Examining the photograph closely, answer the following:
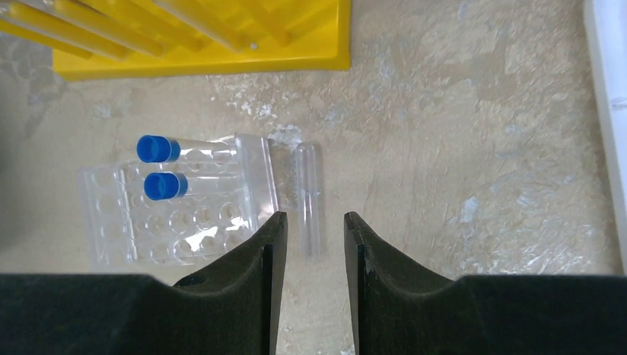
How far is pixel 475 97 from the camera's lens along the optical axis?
18.9 cm

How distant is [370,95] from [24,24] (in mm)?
197

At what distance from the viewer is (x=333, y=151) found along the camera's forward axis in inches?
8.43

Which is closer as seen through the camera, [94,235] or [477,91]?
[477,91]

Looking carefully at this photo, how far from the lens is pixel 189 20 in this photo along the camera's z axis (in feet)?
0.549

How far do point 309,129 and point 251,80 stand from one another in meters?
0.054

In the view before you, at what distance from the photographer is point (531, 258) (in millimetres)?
184

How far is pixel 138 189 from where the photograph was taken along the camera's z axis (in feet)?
0.847

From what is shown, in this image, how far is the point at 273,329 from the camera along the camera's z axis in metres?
0.103

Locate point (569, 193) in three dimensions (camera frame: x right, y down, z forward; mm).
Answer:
(142, 9, 177)

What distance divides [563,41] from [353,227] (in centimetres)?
16.2

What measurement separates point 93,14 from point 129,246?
169 mm

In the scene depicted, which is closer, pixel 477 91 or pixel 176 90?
pixel 477 91

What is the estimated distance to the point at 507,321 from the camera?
31 mm

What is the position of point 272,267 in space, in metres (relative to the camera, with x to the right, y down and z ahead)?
(-0.012, 0.027, 0.099)

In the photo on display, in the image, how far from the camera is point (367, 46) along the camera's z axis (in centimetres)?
20.6

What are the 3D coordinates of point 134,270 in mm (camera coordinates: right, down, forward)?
(-144, 74, 263)

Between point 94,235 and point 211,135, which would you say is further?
point 94,235

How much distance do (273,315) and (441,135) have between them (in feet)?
0.479

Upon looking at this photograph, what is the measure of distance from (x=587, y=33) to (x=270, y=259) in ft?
0.632

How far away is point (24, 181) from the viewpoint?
0.293 meters

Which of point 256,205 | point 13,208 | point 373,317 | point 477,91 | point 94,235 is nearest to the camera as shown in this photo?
point 373,317

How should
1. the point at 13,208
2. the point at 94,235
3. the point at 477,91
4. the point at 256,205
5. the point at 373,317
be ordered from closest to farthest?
the point at 373,317 → the point at 477,91 → the point at 256,205 → the point at 94,235 → the point at 13,208
